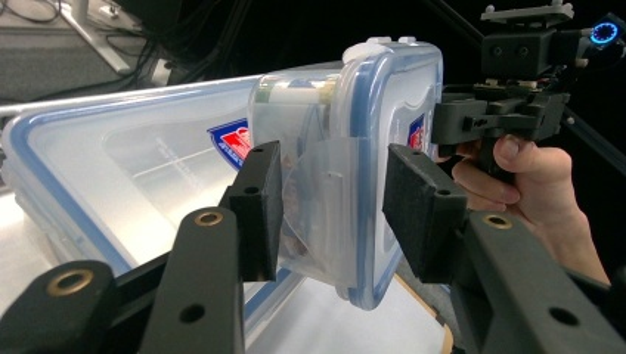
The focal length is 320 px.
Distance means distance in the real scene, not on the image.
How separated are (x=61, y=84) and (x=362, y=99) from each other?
1626mm

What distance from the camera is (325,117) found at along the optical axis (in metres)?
0.114

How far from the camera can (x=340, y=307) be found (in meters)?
0.493

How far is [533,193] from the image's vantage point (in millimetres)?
234

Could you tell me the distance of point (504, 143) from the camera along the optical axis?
20.8 centimetres

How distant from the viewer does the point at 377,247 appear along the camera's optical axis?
12.9cm

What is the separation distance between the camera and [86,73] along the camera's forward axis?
1.414m

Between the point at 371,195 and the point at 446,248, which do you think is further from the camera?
the point at 371,195

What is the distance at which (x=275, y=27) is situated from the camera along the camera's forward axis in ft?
4.595

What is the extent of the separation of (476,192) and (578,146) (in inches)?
45.12

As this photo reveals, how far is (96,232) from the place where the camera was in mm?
119

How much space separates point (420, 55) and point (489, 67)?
0.123 m

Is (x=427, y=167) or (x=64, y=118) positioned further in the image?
(x=64, y=118)

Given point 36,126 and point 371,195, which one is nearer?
point 371,195

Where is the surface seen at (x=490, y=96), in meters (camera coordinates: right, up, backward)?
(0.130, 0.059, -0.234)

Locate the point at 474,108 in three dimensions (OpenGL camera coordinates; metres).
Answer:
(0.093, 0.040, -0.184)

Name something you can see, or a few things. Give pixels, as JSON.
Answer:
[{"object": "larger clear blue-rimmed lidded box", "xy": [111, 161]}]

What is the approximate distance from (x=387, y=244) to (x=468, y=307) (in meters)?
0.070
